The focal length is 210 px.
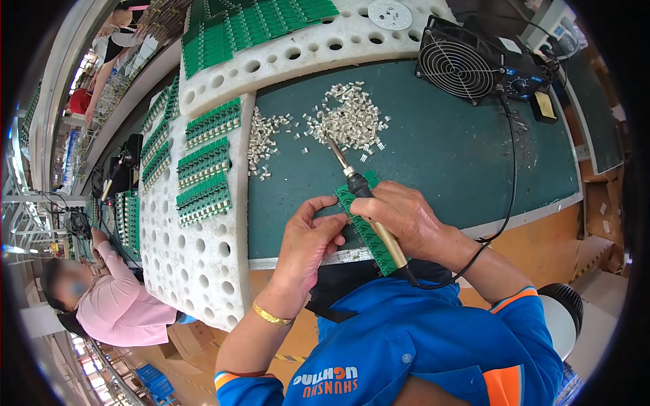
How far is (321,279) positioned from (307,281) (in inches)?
10.41

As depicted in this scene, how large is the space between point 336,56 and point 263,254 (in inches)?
13.50

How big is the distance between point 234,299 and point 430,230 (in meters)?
0.320

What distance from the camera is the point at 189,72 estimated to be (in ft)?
0.924

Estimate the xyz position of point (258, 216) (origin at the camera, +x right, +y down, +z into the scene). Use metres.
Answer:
(-0.102, 0.016, 0.333)

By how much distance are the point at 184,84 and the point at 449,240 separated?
0.520m

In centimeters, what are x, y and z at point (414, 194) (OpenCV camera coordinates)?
(10.8, -1.4, 22.1)

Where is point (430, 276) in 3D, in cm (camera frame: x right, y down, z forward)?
(25.2, 16.0, 41.2)

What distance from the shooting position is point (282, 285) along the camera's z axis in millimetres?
212

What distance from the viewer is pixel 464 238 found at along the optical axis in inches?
8.83

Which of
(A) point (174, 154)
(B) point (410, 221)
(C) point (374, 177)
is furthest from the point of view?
(A) point (174, 154)

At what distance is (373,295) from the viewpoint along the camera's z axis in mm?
370

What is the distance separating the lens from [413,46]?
23.8cm

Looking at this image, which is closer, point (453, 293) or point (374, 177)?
point (374, 177)

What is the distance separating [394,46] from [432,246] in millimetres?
304

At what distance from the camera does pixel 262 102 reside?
336 millimetres

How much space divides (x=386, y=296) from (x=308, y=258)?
8.66 inches

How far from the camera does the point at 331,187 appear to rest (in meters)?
0.308

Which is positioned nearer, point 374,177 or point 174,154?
point 374,177

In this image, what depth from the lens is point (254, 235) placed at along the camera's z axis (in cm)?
33.6

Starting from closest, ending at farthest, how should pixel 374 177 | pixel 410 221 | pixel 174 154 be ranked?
pixel 410 221 → pixel 374 177 → pixel 174 154

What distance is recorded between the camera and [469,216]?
257 millimetres
